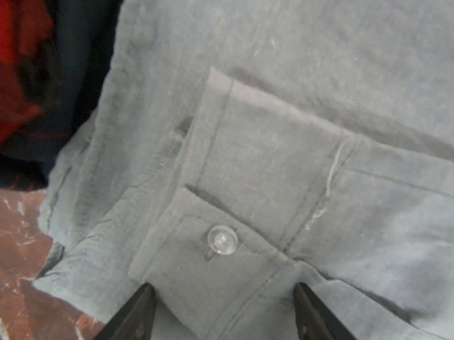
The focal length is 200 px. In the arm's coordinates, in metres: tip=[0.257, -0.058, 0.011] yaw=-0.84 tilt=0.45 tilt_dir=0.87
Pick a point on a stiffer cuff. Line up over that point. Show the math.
Stiffer cuff: pixel (217, 266)
Spot straight below the gripper: (222, 297)
Gap right in the picture ≈ -0.002 m
Gap up in the picture ≈ 0.015 m
Picture right, in the arm's axes = (cos(yaw), sin(yaw)) = (cos(-0.84), sin(-0.84)) = (0.667, -0.745)
Picture up, in the arm's axes = (-sin(yaw), cos(yaw)) = (0.745, 0.667)
Move = gap right × picture right + gap up × picture up = -0.002 × (0.667, -0.745) + 0.015 × (0.745, 0.667) = (0.010, 0.011) m
Target = tip + move = (0.257, -0.058) + (0.010, 0.011) = (0.267, -0.047) m
Distance to move = √(0.010² + 0.011²) = 0.015 m
Lined up already (within 0.02 m)? 0.015 < 0.02, so yes
